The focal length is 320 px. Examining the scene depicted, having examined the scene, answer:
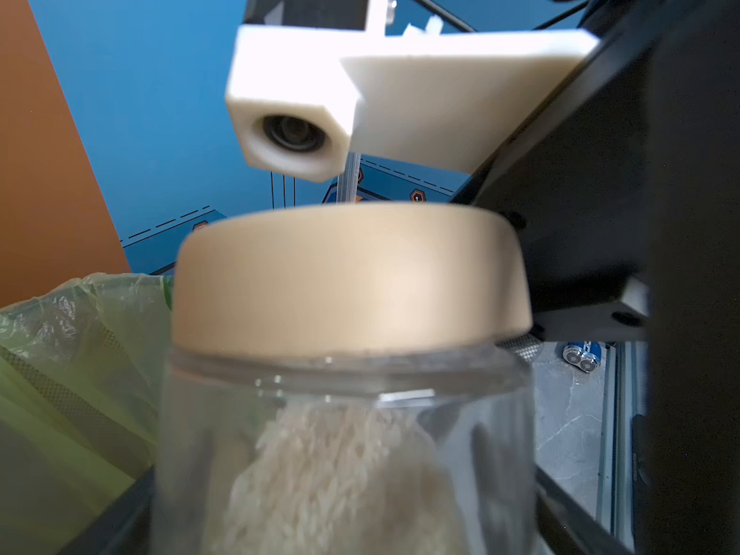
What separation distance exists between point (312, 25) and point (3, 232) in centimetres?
50.9

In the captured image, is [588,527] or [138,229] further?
[138,229]

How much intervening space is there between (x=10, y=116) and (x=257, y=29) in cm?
45.4

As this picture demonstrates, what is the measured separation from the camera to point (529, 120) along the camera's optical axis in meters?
0.082

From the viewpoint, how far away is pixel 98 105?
1.239 feet

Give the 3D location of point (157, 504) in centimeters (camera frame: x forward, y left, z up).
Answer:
(6.5, 4.6, -4.6)

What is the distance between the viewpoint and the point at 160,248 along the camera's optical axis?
1.731 feet

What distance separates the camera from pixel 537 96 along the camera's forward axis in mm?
79

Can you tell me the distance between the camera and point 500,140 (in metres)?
0.094

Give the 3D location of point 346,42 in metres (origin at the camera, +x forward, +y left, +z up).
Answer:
(0.072, 0.006, 0.051)

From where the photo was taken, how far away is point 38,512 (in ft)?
0.689

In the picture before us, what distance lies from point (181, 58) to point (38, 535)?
0.529 metres

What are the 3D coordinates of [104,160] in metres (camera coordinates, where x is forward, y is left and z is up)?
(0.407, 0.372, 0.153)

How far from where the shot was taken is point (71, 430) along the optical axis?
239mm

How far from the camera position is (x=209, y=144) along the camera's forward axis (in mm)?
529

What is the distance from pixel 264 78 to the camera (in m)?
0.074

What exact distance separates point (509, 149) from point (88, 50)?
1.678 feet

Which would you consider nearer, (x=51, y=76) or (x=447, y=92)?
(x=447, y=92)

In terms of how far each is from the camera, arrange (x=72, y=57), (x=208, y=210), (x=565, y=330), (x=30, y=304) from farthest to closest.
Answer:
1. (x=208, y=210)
2. (x=72, y=57)
3. (x=30, y=304)
4. (x=565, y=330)

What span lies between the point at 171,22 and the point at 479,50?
0.534 meters

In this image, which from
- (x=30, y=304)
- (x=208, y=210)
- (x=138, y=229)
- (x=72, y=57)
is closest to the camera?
(x=30, y=304)

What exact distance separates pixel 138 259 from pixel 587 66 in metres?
0.615
